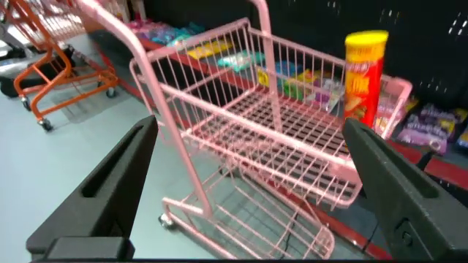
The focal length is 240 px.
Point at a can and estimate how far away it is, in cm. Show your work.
Location: (364, 73)
Edges: (346, 74), (380, 79)
Span in pixels = sqrt((380 - 346)**2 + (79 - 74)**2) = 34 px
Physical span ~ 6.2 cm
Depth = focal length * physical span / span in pixels = 240 * 6.2 / 34 = 43.8 cm
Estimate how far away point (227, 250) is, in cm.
88.7
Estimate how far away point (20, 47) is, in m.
1.86
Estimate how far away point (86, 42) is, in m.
2.23
